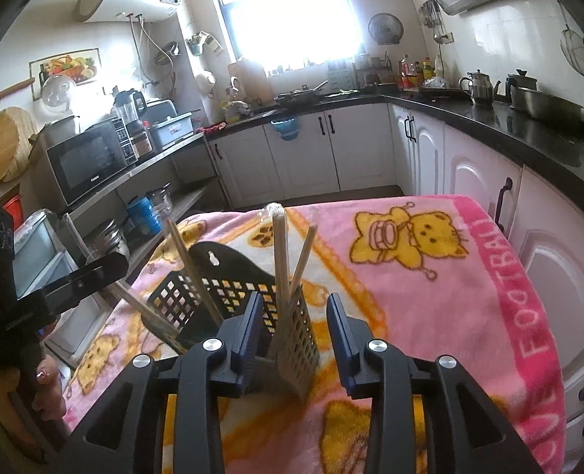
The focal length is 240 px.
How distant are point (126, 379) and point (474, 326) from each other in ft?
1.080

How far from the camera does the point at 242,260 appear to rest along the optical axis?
21.1 centimetres

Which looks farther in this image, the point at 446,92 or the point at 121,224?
the point at 121,224

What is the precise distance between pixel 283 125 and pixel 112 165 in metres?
0.991

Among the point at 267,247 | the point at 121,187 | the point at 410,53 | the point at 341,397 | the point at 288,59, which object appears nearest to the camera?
the point at 341,397

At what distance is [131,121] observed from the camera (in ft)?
3.131

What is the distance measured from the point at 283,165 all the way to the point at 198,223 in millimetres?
1114

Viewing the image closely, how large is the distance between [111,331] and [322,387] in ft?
1.432

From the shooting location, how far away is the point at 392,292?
0.305 m

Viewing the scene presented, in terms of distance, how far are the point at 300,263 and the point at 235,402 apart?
0.192 m

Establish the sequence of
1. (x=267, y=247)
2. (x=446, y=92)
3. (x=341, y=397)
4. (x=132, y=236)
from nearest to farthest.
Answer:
(x=341, y=397), (x=267, y=247), (x=446, y=92), (x=132, y=236)

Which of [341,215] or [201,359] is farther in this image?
[341,215]

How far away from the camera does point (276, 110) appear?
1.563 m

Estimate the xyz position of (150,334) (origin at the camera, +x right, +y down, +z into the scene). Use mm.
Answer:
(-251, 171, 343)

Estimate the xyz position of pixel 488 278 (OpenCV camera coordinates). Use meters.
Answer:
(0.290, 0.059, 0.260)

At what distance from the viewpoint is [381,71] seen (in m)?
1.438

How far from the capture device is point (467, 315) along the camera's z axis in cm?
23.2

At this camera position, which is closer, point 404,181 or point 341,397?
point 341,397

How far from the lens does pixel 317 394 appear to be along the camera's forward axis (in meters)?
0.217

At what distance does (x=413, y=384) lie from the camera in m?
0.061

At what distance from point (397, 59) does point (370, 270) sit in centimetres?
194.1

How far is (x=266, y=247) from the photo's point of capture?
1.541 feet

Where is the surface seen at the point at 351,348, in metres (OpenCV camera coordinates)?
(0.021, 0.039, 0.076)
